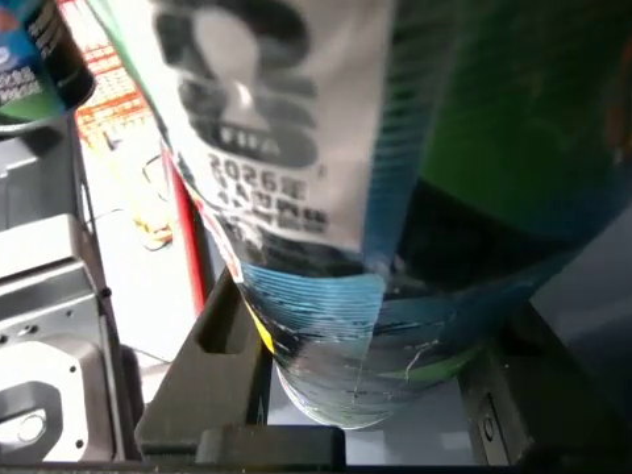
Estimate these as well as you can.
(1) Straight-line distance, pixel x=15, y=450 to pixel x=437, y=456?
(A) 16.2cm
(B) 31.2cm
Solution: B
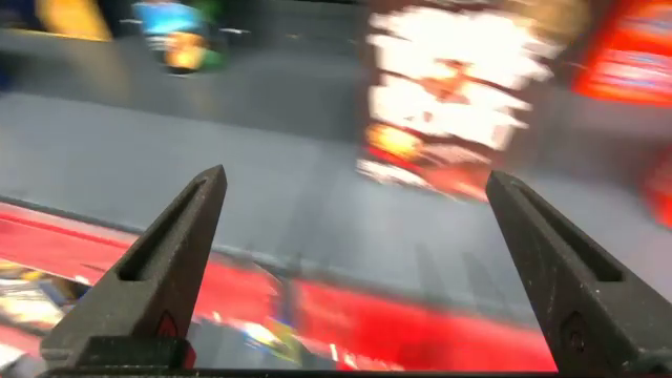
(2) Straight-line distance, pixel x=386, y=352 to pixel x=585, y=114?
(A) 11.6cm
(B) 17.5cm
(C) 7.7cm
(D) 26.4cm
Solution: D
